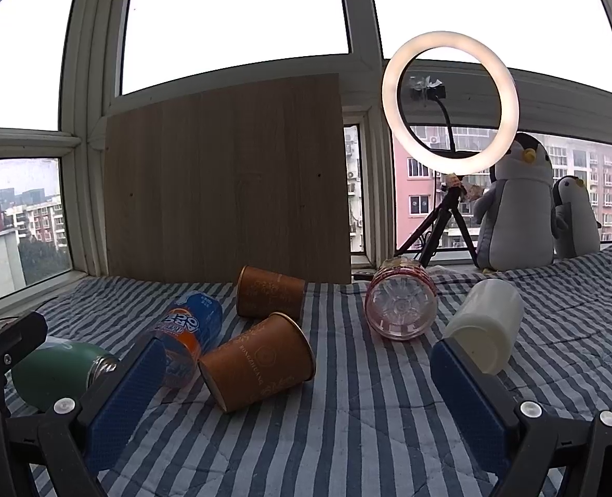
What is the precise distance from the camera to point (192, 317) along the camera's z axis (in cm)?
31.3

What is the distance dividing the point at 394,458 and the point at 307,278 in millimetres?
420

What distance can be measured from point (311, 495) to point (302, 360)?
12.2cm

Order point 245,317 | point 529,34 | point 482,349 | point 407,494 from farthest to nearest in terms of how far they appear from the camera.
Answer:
point 529,34 → point 245,317 → point 482,349 → point 407,494

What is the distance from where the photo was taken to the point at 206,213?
1.965 ft

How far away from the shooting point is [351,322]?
15.84 inches

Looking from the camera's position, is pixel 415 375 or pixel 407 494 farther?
pixel 415 375

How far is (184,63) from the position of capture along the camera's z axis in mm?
615

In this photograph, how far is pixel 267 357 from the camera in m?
0.252

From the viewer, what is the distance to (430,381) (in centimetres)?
26.2

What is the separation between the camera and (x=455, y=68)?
0.523 meters

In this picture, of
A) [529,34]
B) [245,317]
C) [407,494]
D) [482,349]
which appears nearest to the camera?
[407,494]

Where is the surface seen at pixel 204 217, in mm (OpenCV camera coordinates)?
(-196, -60, 600)

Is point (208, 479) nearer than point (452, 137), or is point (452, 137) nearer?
point (208, 479)

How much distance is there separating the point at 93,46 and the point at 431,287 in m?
0.931

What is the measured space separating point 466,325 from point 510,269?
37.7 cm

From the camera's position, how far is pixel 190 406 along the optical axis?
0.250 metres

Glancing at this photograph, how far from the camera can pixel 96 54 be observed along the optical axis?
1.919 ft

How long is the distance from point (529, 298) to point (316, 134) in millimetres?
456

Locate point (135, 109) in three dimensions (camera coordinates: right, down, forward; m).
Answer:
(-0.363, -0.297, 0.573)

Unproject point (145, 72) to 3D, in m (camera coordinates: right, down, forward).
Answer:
(-0.388, -0.429, 0.623)

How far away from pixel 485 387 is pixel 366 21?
2.292ft
